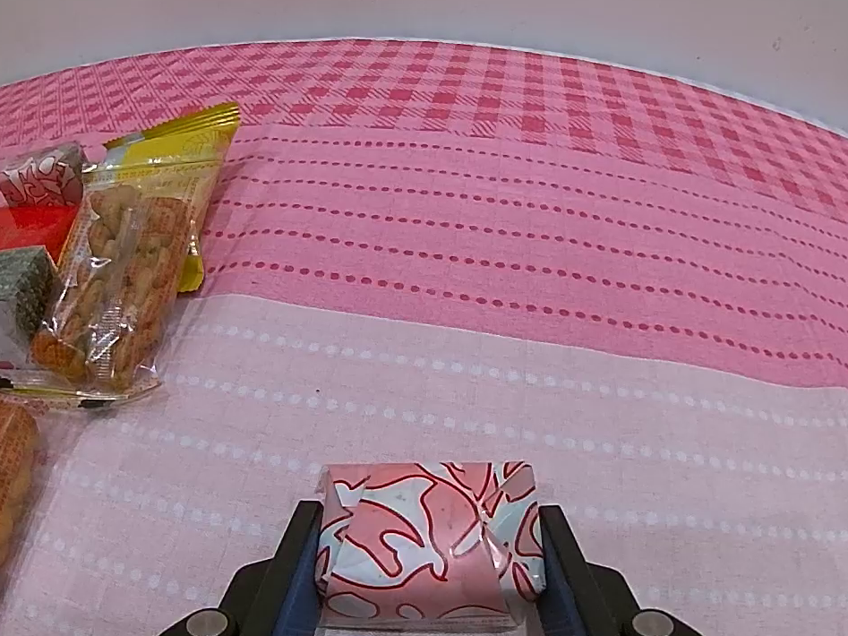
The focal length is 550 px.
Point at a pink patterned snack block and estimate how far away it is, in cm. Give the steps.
Location: (424, 545)
Endpoints: (318, 546), (541, 546)
Apparent span = 541 − 318 = 223 px
Actual span ≈ 4.3 cm
Distance from the camera = focal length × actual span ÷ apparent span = 550 × 4.3 ÷ 223 = 10.6 cm
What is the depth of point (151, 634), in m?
0.105
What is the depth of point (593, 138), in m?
0.254
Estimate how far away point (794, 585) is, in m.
0.114
